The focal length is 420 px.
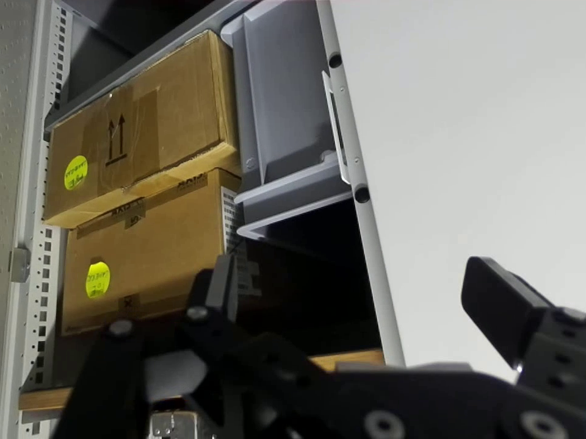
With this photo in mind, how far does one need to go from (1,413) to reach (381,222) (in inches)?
25.62

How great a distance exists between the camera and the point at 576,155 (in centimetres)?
28.6

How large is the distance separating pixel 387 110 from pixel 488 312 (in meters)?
0.250

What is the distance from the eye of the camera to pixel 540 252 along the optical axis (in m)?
0.283

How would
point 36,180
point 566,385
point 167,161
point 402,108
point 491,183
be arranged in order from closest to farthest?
point 566,385 → point 491,183 → point 402,108 → point 167,161 → point 36,180

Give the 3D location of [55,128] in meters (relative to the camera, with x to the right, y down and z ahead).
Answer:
(-0.458, -0.175, 0.778)

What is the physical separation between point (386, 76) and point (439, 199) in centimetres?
12.3

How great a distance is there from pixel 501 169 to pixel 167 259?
1.525ft

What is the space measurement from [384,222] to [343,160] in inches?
3.10

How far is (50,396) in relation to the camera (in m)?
0.597

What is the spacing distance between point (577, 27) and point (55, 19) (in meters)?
0.985

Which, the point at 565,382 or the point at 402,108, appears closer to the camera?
the point at 565,382

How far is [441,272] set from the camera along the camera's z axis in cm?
31.1

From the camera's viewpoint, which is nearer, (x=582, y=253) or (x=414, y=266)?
(x=582, y=253)

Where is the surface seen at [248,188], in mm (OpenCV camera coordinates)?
(-56, -39, 518)

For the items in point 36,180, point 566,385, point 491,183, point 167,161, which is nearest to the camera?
point 566,385

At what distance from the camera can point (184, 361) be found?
4.28 inches

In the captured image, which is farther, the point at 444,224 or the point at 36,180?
the point at 36,180

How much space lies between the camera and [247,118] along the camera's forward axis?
54.6 cm

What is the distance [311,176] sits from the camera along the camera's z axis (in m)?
0.465

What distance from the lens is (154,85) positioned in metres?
0.650

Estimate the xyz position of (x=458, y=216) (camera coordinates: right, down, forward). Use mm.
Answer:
(120, -3, 314)

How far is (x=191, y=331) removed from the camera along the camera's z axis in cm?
10.8
